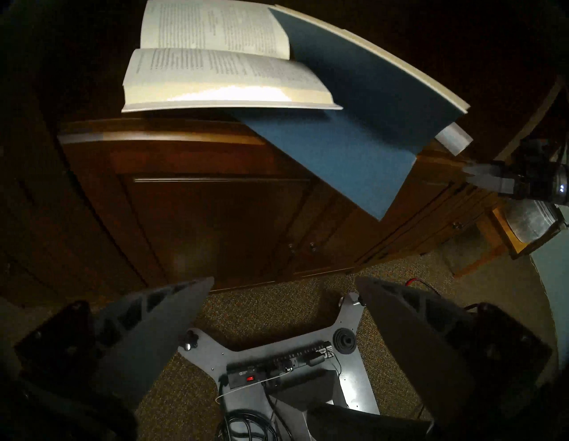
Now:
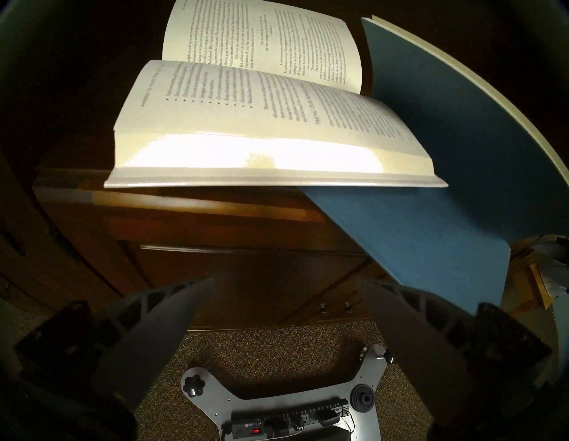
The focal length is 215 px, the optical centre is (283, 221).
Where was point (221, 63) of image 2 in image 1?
[182, 47]
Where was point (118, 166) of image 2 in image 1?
[127, 103]
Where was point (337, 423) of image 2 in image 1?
[323, 363]
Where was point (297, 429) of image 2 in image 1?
[287, 370]
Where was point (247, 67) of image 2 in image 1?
[201, 47]
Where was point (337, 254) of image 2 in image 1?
[282, 179]
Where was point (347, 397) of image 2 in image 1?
[330, 339]
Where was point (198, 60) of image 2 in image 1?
[166, 46]
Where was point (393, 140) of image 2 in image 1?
[300, 83]
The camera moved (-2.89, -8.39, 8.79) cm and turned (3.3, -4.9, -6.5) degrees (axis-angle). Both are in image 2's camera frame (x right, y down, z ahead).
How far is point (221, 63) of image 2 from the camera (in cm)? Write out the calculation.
Same point in image 1: (182, 47)
Lens distortion: too large to triangulate
Estimated depth ≈ 20.0 cm
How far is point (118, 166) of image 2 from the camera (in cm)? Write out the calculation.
Same point in image 1: (127, 103)
Lens distortion: too large to triangulate
Estimated depth ≈ 10.2 cm
